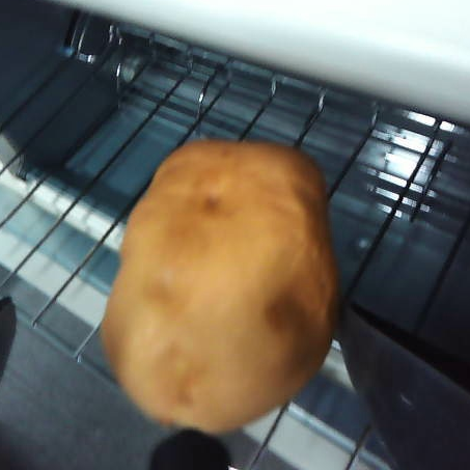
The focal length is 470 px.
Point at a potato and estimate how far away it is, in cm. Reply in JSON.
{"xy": [223, 284], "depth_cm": 11.2}
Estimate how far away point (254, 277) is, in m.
0.112
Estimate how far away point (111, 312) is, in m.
0.129
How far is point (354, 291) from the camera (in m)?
0.229
